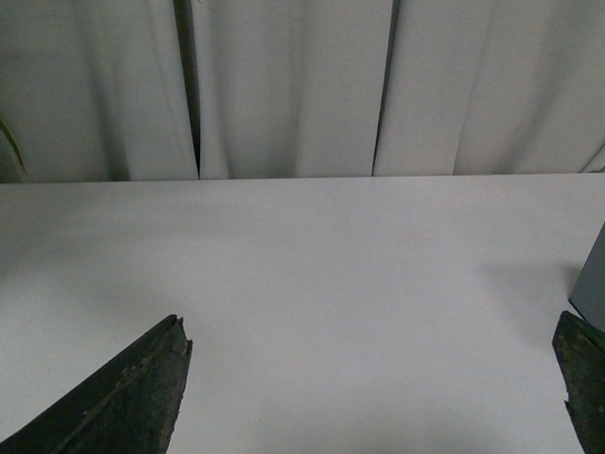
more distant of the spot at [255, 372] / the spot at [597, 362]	The spot at [255, 372]
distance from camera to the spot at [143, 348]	83 millimetres
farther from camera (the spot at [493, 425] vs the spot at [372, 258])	The spot at [372, 258]
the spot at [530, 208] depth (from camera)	506 millimetres
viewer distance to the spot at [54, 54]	458 millimetres
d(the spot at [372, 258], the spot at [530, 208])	221 millimetres
